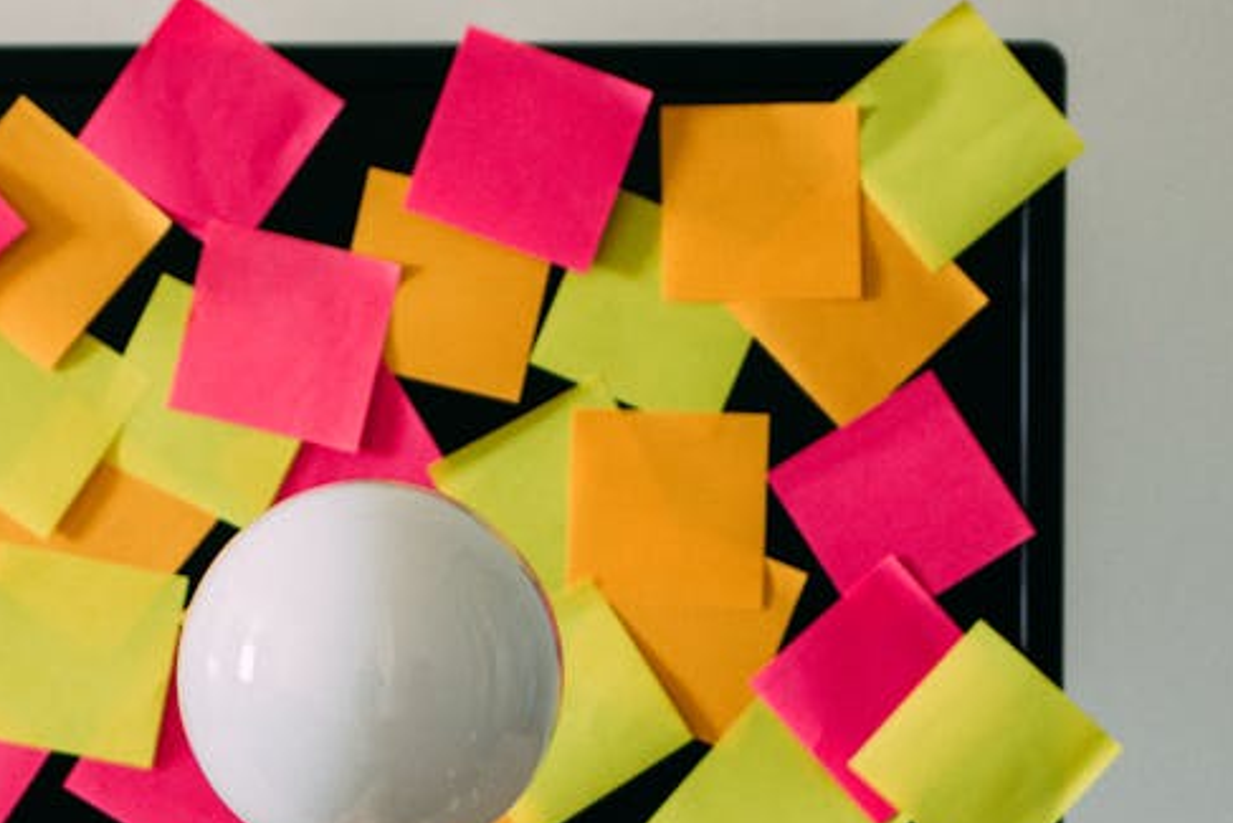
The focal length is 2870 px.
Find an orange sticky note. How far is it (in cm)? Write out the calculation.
Location: (56, 234)
Edges: (44, 110), (56, 360)
Apparent span = √((56 - 44)² + (360 - 110)²) = 250 px
Physical span ≈ 9.5 cm
Depth = focal length · physical span / apparent span = 2870 · 9.5 / 250 = 109.1 cm
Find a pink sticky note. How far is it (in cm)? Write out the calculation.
Location: (857, 669)
Edges: (813, 753), (910, 573)
Apparent span = √((910 - 813)² + (753 - 573)²) = 204 px
Physical span ≈ 7.7 cm
Depth = focal length · physical span / apparent span = 2870 · 7.7 / 204 = 108.3 cm
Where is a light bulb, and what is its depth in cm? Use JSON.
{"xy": [370, 695], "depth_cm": 78.7}
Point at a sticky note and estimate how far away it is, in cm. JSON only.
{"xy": [986, 755], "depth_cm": 109.6}
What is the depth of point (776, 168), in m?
1.081
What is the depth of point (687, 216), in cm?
108.2
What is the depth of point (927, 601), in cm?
108.9
